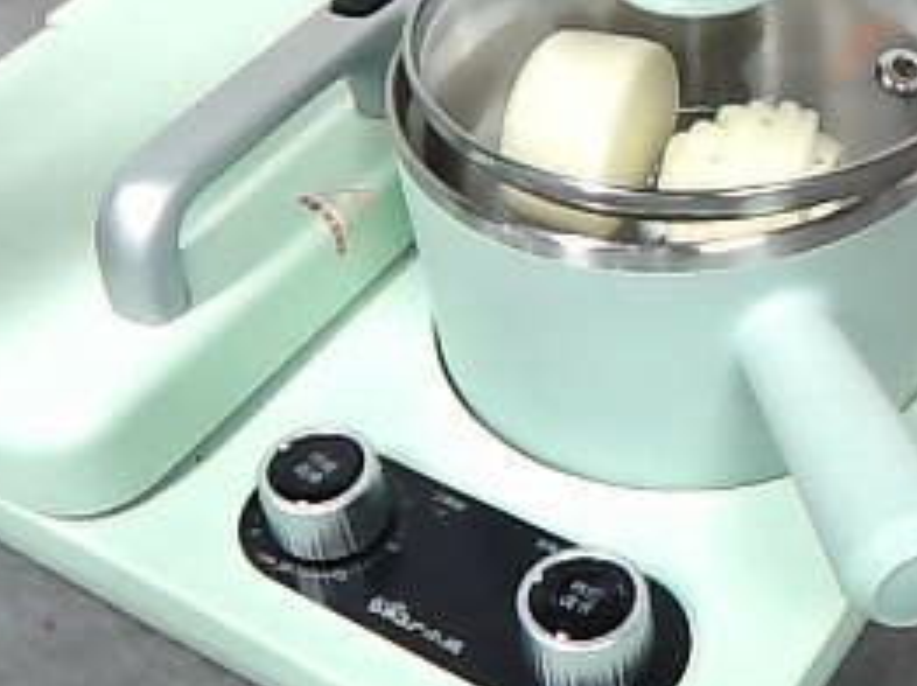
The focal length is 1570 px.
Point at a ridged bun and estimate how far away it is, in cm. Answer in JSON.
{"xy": [750, 152], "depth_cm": 42.2}
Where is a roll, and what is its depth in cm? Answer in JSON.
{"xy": [582, 99], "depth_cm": 42.9}
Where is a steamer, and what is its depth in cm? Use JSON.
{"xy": [610, 351], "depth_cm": 39.2}
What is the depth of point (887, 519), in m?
0.328
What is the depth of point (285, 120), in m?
0.457
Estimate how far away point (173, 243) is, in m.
0.436
